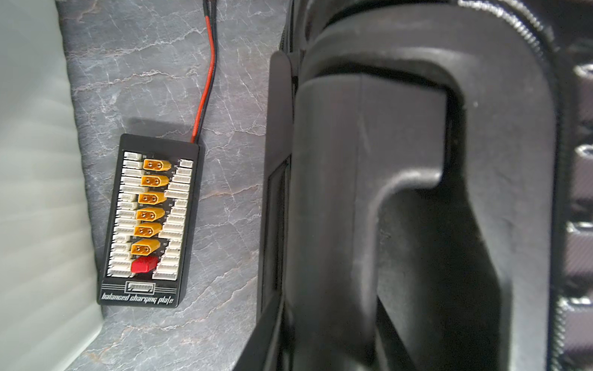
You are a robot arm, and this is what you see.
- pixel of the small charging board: (x=149, y=220)
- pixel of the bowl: No bowl in this image
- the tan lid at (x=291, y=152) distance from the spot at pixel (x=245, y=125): Not in frame
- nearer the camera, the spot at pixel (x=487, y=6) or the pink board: Pink board not visible
